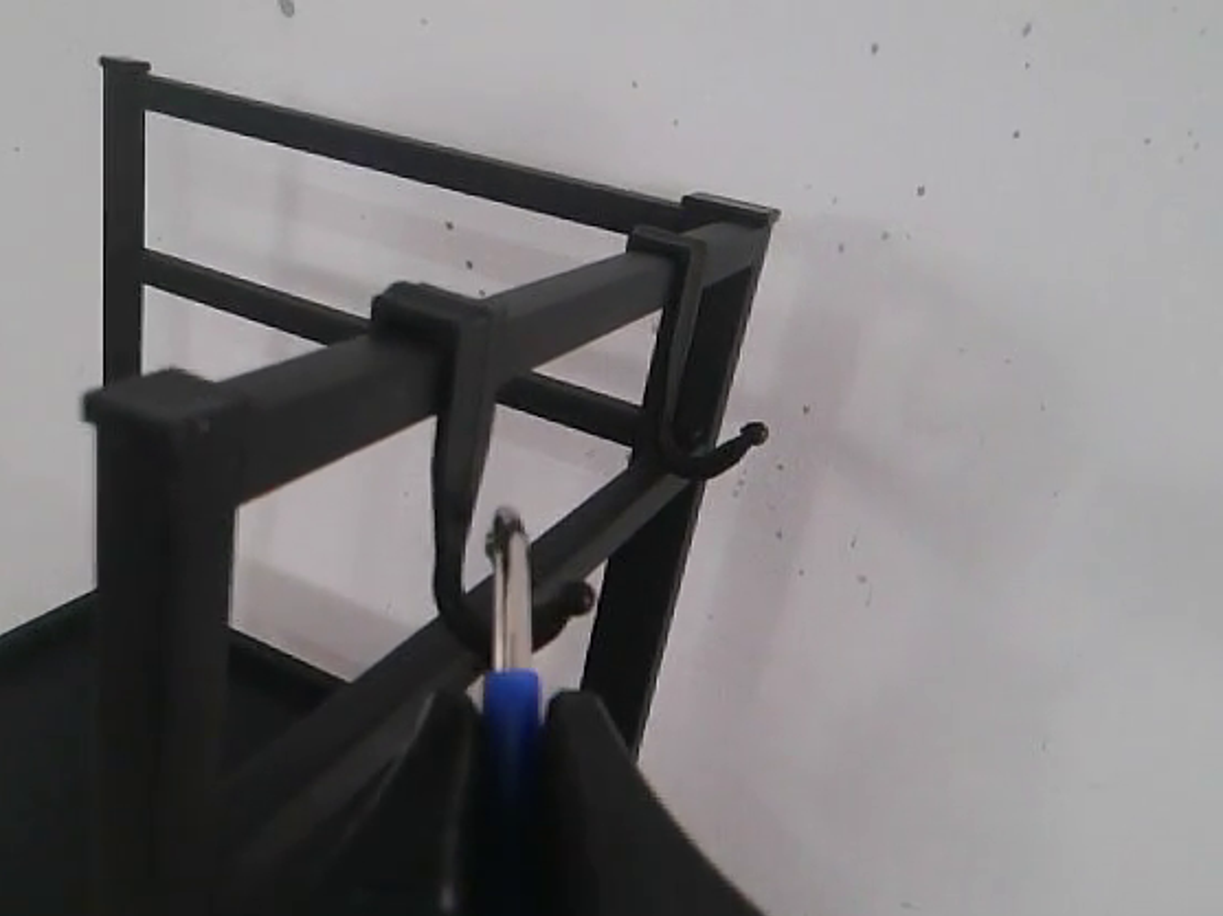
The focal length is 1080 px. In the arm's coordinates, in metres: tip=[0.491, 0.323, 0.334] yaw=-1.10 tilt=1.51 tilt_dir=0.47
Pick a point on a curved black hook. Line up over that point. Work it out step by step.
Curved black hook: at (457, 506)
Going straight down, the gripper lands at: (512, 771)
Gap right in the picture ~ -0.010 m
Gap up in the picture ~ 0.041 m
Picture right, in the arm's axes = (cos(yaw), sin(yaw)) = (cos(-1.10), sin(-1.10)) = (0.454, -0.891)
Picture up, in the arm's axes = (-sin(yaw), cos(yaw)) = (0.891, 0.454)
Move = gap right * picture right + gap up * picture up = -0.010 * (0.454, -0.891) + 0.041 * (0.891, 0.454) = (0.032, 0.028) m
Target = tip + move = (0.491, 0.323) + (0.032, 0.028) = (0.523, 0.351) m
Distance to move = sqrt(0.032**2 + 0.028**2) = 0.043 m
Lined up already (within 0.02 m)? 0.043 >= 0.02, so no
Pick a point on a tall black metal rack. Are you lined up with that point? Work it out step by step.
Tall black metal rack: at (161, 662)
Going straight down, the gripper lands at: (512, 771)
Gap right in the picture ~ -0.037 m
Gap up in the picture ~ -0.005 m (measured parallel to the ground, though from here the point appears above the landing spot)
Picture right, in the arm's axes = (cos(yaw), sin(yaw)) = (cos(-1.10), sin(-1.10)) = (0.454, -0.891)
Picture up, in the arm's axes = (-sin(yaw), cos(yaw)) = (0.891, 0.454)
Move = gap right * picture right + gap up * picture up = -0.037 * (0.454, -0.891) + (-0.005) * (0.891, 0.454) = (-0.021, 0.031) m
Target = tip + move = (0.491, 0.323) + (-0.021, 0.031) = (0.470, 0.354) m
Distance to move = sqrt((-0.021)**2 + 0.031**2) = 0.037 m
Lined up (within 0.02 m)? 0.037 >= 0.02, so no
